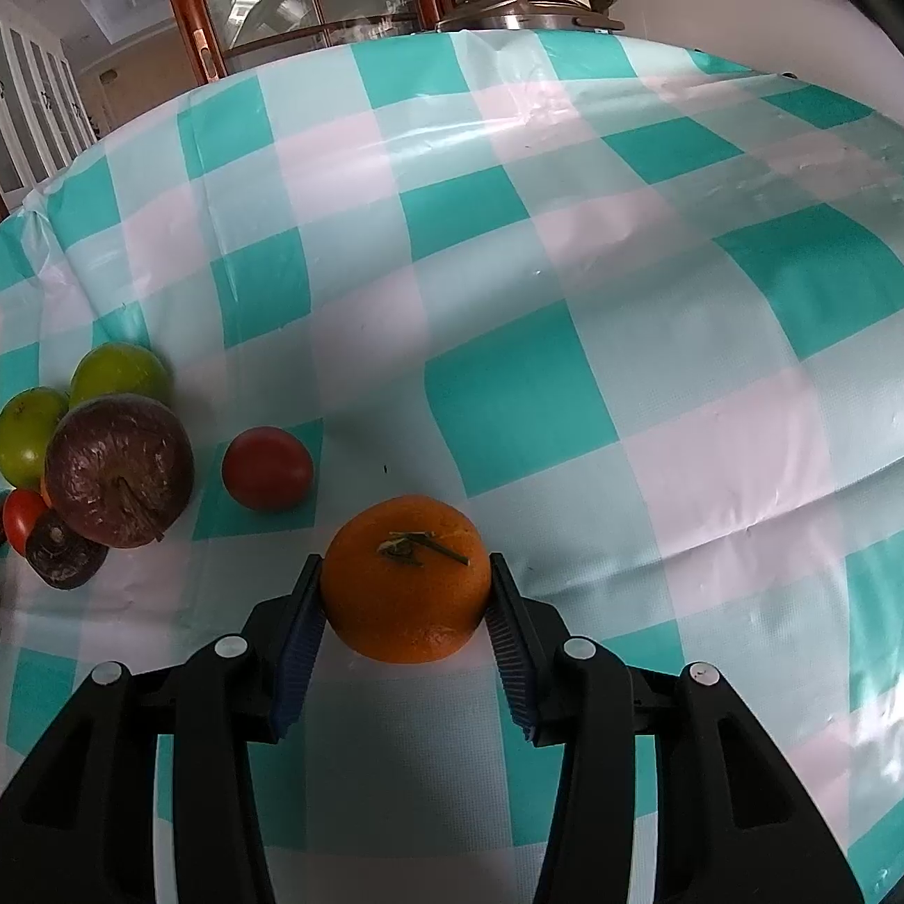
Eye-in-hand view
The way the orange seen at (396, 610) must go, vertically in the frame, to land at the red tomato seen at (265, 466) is up.
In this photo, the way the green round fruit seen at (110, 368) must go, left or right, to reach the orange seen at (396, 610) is right.
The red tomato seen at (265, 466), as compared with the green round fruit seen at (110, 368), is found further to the right in the image.
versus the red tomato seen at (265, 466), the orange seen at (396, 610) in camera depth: closer
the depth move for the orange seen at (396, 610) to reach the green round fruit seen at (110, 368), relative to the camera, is farther
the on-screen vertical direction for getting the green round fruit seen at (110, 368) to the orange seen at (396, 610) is down
